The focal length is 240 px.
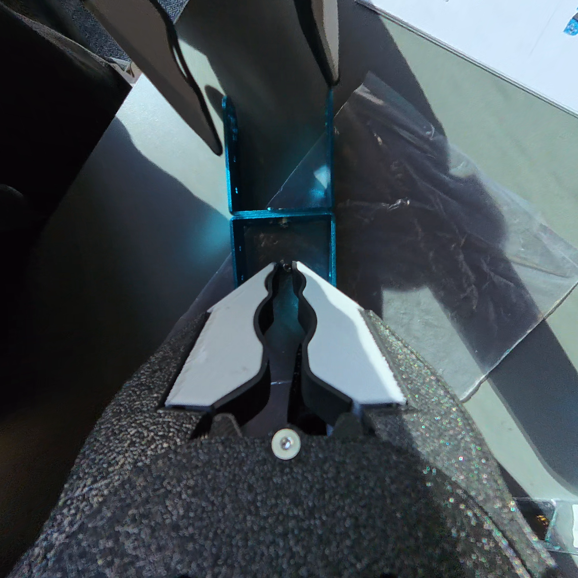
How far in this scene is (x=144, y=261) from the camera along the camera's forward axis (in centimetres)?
16.1

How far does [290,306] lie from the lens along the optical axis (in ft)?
0.519

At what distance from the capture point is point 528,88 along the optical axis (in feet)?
0.452

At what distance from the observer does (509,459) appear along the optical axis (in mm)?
162

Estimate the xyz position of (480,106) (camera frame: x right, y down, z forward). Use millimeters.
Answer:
(111, -106, 140)

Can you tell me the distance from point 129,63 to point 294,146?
41.5 centimetres

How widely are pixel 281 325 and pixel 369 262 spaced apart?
0.227ft

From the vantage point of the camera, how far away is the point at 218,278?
0.160 metres

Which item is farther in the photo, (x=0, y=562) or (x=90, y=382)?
(x=0, y=562)

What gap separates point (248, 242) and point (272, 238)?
0.052 ft

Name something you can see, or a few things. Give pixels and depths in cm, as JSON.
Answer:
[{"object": "cross plate", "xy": [281, 215], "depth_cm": 13.1}]

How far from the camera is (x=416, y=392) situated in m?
0.066

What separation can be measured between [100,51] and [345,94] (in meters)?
1.085

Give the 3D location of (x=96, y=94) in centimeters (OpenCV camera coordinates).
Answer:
(-12.5, -12.6, 15.7)

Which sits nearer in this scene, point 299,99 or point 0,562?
point 299,99

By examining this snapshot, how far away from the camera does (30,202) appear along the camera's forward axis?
155mm

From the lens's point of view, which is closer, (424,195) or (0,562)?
(424,195)

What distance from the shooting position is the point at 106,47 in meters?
0.767
